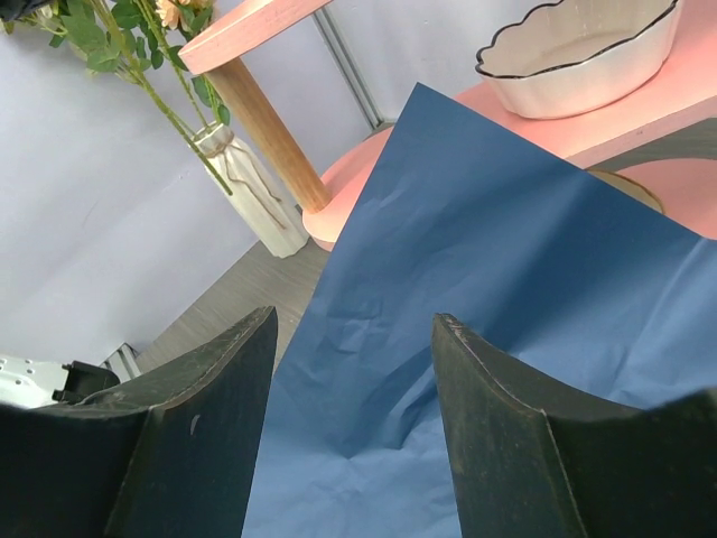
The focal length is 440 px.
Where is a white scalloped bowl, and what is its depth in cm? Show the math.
Location: (541, 84)
Opposite edges: (477, 59), (666, 59)
Span in the image = 666 - 477 = 189 px
Physical span ≈ 13.3 cm
Distance from the camera = focal length × physical span / span in the image = 440 × 13.3 / 189 = 31.0 cm
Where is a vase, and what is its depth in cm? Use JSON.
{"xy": [258, 198], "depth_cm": 69.3}
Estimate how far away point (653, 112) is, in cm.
27.9
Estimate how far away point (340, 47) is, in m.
0.925
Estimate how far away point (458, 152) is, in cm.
29.3
